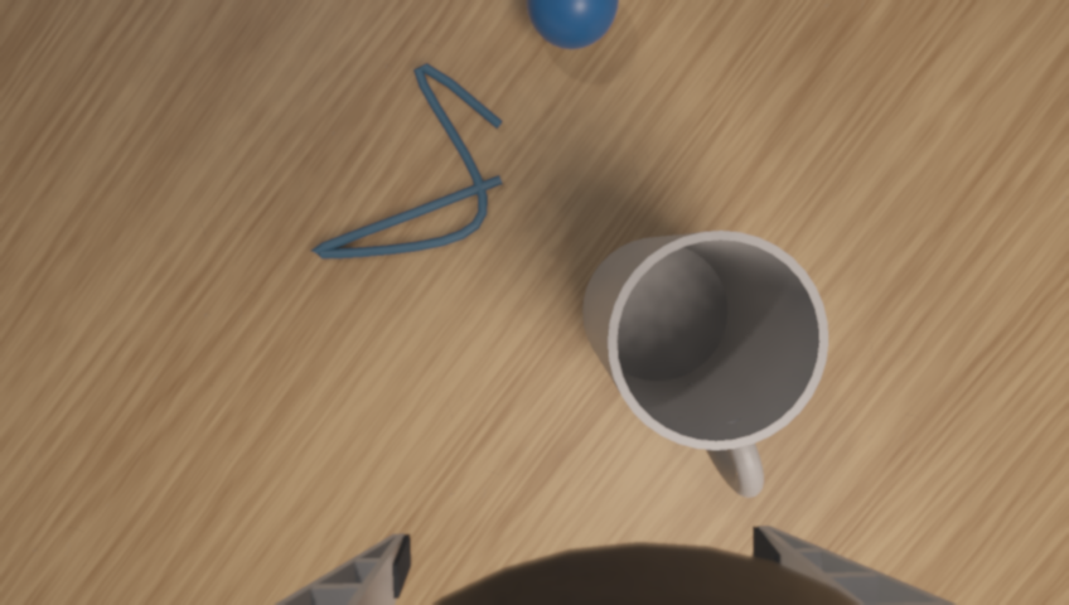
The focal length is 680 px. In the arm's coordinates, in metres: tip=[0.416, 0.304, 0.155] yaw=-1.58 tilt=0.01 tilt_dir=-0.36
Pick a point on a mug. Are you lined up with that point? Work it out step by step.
Mug: at (710, 342)
Where the gripper would land: (553, 382)
Gap right in the image ≈ 0.080 m
Gap up in the image ≈ 0.020 m
Image right, in the arm's axes = (cos(yaw), sin(yaw)) = (cos(-1.58), sin(-1.58)) = (-0.009, -1.000)
Image up, in the arm's axes = (-sin(yaw), cos(yaw)) = (1.000, -0.009)
Move = gap right × image right + gap up × image up = 0.080 × (-0.009, -1.000) + 0.020 × (1.000, -0.009) = (0.019, -0.080) m
Target = tip + move = (0.416, 0.304) + (0.019, -0.080) = (0.435, 0.224) m
Length of the move = √(0.019² + (-0.080)²) = 0.082 m
Lined up (within 0.02 m)? 0.082 ≥ 0.02, so no
